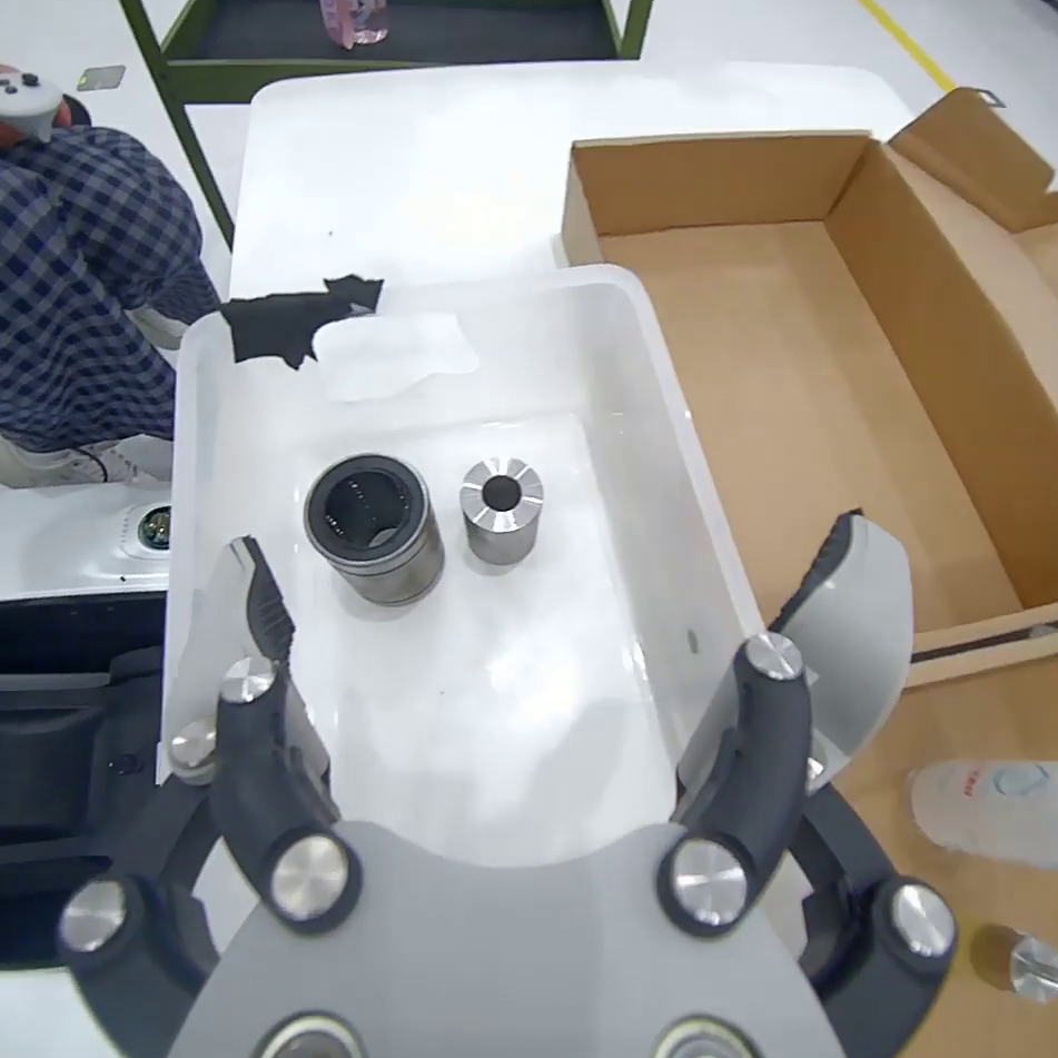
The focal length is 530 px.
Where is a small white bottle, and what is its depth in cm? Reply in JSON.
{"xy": [1055, 796], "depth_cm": 16.8}
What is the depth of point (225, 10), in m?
0.797
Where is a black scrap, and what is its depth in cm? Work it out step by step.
Location: (302, 320)
Opposite edges: (232, 341), (373, 311)
Apparent size = sqrt((373 - 232)^2 + (341 - 311)^2) = 144 px
Physical size: about 6.3 cm
Distance = focal length * physical size / apparent size = 530 * 6.3 / 144 = 23.2 cm
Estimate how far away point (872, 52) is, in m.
1.616
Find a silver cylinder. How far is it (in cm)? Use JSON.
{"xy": [502, 508], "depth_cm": 24.2}
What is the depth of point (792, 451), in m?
0.311
